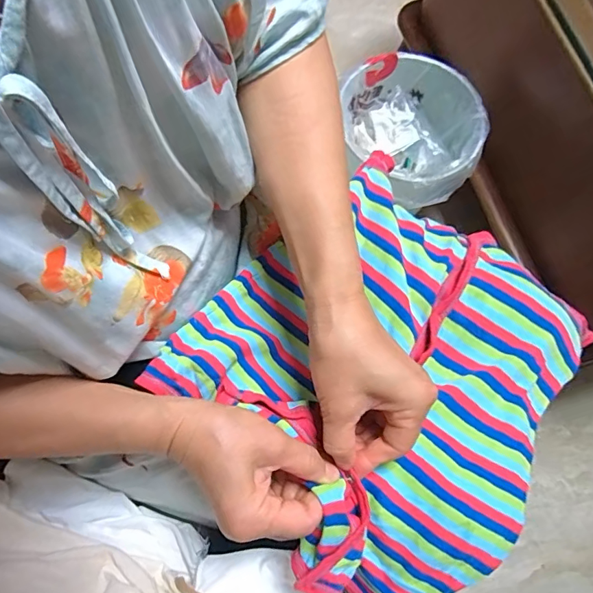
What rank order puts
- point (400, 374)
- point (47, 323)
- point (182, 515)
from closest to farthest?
1. point (47, 323)
2. point (400, 374)
3. point (182, 515)

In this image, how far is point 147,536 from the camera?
372 mm

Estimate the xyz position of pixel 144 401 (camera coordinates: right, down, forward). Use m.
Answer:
(-0.107, 0.073, 0.299)

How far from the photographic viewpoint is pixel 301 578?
0.306 metres

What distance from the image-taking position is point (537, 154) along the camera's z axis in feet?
2.641

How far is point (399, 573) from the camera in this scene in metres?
0.338

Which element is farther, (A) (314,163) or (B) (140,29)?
(A) (314,163)

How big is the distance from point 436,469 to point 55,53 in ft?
1.164

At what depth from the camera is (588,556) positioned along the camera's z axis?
79.8 cm

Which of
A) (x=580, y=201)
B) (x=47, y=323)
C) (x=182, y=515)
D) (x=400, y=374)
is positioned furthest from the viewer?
(x=580, y=201)

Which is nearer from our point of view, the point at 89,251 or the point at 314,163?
the point at 89,251

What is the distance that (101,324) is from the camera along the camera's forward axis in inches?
10.74

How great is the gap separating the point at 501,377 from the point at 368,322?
0.157 metres

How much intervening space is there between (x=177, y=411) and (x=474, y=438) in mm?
241

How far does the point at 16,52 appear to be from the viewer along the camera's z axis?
0.179 m

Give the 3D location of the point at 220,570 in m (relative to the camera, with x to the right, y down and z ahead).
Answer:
(-0.065, 0.234, 0.358)

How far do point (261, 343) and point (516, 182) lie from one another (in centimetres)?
67.8

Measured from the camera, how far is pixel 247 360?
1.230ft

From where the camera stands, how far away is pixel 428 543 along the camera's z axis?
0.333m

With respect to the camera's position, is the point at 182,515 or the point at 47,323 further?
the point at 182,515

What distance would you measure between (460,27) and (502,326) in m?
0.710

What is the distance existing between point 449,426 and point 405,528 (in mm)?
91

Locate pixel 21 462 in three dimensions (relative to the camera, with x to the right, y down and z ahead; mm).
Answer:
(-242, 146, 361)
